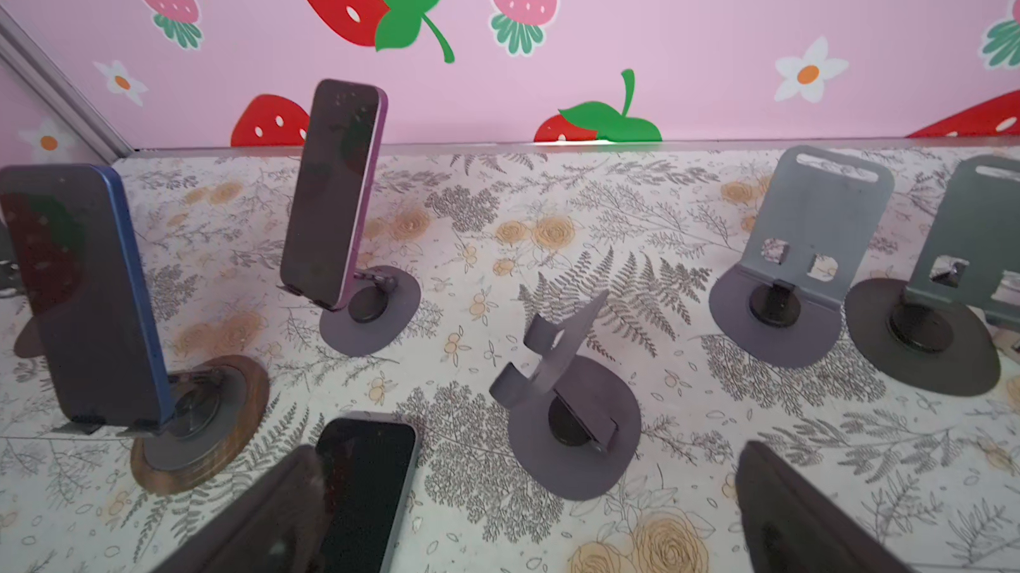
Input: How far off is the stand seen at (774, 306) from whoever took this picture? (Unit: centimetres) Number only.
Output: 30.7
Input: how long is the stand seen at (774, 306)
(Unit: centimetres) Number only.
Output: 13.7
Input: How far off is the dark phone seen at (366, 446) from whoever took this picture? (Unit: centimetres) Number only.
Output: 28.0
